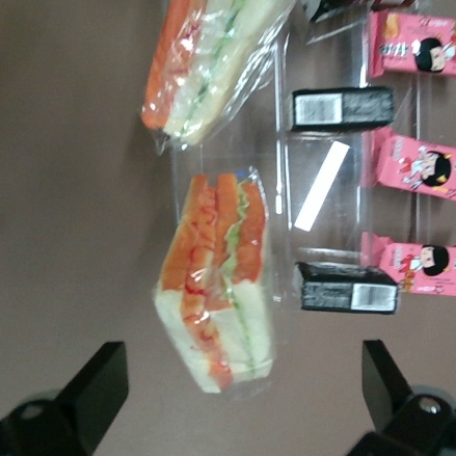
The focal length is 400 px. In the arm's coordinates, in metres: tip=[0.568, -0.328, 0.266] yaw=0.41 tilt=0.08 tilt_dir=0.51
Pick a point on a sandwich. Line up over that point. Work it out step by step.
Sandwich: pixel (217, 295)
Going straight down, the gripper lands at: (247, 314)
Gap right in the image ≈ -0.012 m
Gap up in the image ≈ 0.012 m
Image right, in the arm's axes = (cos(yaw), sin(yaw)) = (cos(0.41), sin(0.41)) = (0.917, 0.399)
Image up, in the arm's axes = (-sin(yaw), cos(yaw)) = (-0.399, 0.917)
Move = gap right * image right + gap up * image up = -0.012 * (0.917, 0.399) + 0.012 * (-0.399, 0.917) = (-0.016, 0.006) m
Target = tip + move = (0.568, -0.328) + (-0.016, 0.006) = (0.552, -0.322) m
Distance to move = sqrt((-0.016)^2 + 0.006^2) = 0.017 m
Already lined up (within 0.02 m)? 0.017 < 0.02, so yes
